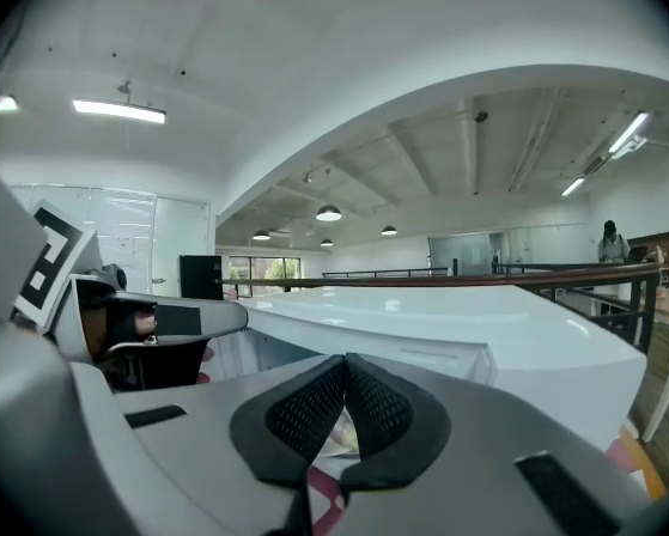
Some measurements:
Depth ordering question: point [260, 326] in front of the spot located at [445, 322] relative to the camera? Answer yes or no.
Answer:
no
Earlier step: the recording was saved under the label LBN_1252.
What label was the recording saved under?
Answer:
LBN_1252
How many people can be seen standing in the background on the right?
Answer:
Just one.
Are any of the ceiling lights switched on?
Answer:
Yes, some of the ceiling lights are glowing.
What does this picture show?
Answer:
A gripper with black textured fingertips is in front of a glossy white object, in a large white room with railings, ceiling lights and a wide arch.
